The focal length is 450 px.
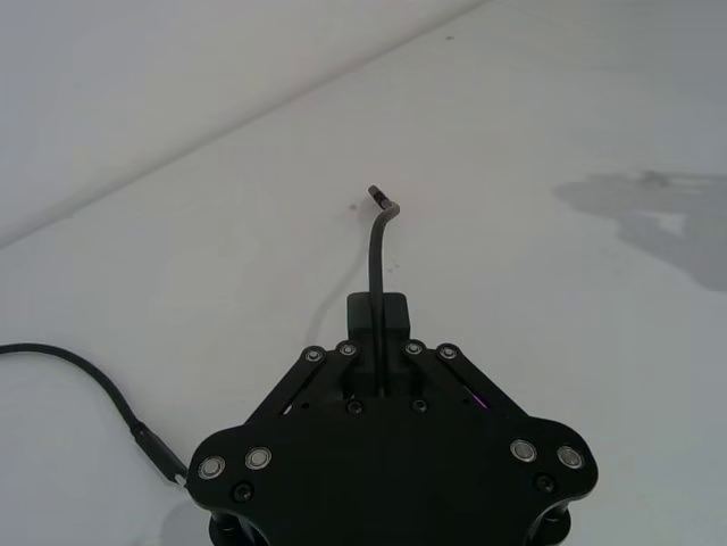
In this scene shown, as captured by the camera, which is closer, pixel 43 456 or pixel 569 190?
pixel 43 456

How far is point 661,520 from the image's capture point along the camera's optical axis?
21.0 cm

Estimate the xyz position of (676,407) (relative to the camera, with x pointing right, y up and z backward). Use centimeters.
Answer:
(17.1, -7.2, -24.0)

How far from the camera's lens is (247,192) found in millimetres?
395

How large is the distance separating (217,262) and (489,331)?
211 mm

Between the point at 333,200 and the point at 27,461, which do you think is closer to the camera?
the point at 27,461

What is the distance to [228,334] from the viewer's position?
0.311 meters

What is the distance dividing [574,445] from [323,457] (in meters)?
0.059

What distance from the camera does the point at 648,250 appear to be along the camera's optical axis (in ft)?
1.007

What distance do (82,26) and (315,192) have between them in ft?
0.670

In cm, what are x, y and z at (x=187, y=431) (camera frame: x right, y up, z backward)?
(-10.3, -9.2, -26.2)

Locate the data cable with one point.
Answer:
(376, 274)

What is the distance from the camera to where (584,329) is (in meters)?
0.275

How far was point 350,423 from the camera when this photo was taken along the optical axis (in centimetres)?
11.1

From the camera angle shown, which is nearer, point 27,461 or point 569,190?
point 27,461

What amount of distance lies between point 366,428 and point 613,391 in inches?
7.83

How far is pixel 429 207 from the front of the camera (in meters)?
0.356

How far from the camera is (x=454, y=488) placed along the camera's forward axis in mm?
94
